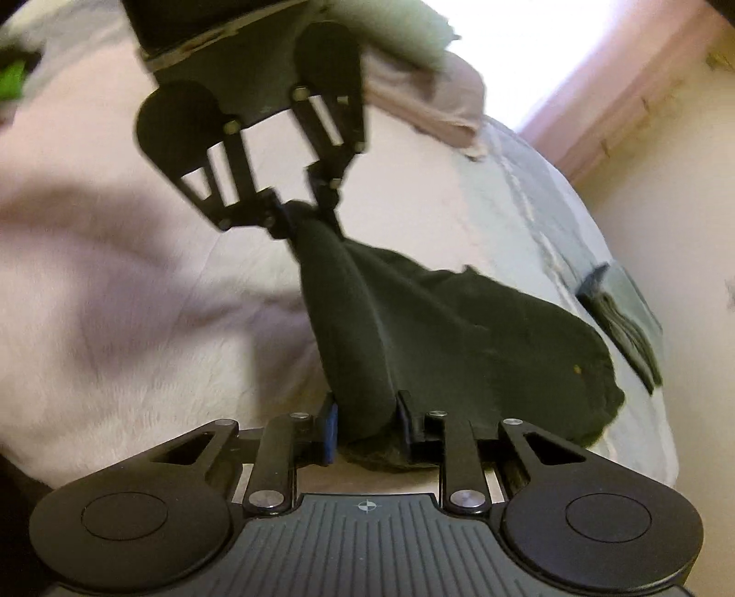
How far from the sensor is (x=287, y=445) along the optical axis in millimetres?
81

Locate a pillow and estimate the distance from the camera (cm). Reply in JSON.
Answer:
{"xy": [431, 97], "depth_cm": 70.3}

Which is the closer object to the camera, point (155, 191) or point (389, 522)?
point (389, 522)

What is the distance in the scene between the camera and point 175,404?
0.569ft

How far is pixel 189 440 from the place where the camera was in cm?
8.0

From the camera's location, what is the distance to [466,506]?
0.056 metres

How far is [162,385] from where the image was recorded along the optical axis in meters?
0.175

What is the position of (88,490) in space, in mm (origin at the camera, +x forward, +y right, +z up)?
(49, -57, -35)

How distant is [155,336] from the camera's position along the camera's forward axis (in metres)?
0.186

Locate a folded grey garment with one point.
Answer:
(629, 316)

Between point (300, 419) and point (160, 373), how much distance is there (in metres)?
0.129

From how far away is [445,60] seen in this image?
0.669m

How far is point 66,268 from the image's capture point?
0.171 metres

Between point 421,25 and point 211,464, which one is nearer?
point 211,464

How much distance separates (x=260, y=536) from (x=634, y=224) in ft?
7.792

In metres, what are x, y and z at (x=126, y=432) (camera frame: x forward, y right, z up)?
(0.151, -0.130, -0.061)

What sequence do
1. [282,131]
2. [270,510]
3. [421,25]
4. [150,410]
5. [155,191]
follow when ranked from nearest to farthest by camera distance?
[270,510] < [150,410] < [155,191] < [282,131] < [421,25]

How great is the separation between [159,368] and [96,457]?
67mm

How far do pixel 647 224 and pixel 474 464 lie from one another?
2285 millimetres
